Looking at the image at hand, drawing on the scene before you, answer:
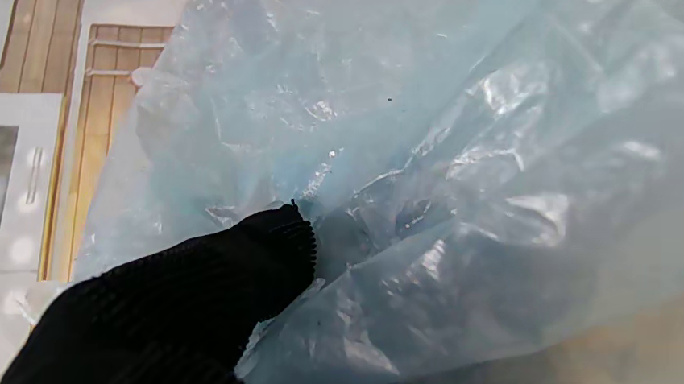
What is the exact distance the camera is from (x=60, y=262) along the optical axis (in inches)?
16.14

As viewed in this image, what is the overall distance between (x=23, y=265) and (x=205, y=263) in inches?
17.39

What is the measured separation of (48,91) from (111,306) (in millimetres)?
540

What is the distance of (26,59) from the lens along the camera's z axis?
487 mm

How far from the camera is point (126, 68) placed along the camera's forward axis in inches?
20.31

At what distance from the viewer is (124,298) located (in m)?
0.063

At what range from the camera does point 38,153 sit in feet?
1.457

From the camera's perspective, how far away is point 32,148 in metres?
0.445

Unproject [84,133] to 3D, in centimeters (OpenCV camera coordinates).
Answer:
(-29.7, -6.9, 46.8)

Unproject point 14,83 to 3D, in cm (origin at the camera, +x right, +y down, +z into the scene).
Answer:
(-39.1, -13.2, 47.1)

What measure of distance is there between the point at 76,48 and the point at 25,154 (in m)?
0.158

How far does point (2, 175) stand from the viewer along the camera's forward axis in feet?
1.390

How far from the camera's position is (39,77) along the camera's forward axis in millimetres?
482

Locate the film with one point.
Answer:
(441, 142)
